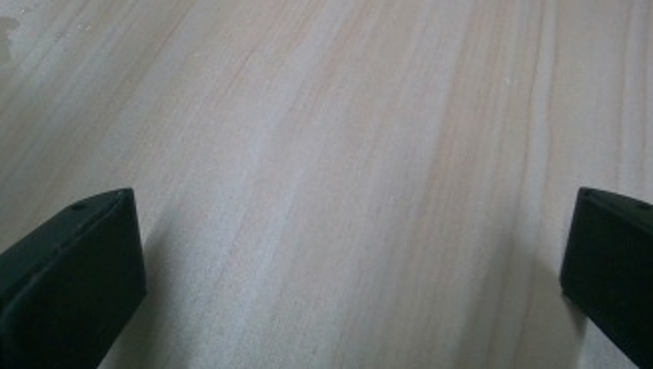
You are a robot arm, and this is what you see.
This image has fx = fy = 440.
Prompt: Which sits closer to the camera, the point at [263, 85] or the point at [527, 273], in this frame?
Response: The point at [527, 273] is closer.

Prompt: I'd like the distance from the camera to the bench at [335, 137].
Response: Around 11.4 centimeters.

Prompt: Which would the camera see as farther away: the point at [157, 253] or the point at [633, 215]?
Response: The point at [157, 253], by depth.

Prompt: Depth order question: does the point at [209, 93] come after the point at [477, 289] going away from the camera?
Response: Yes

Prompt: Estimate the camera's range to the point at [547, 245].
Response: That's 10.3 centimeters.

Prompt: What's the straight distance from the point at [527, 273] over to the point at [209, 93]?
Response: ~9.2 centimeters

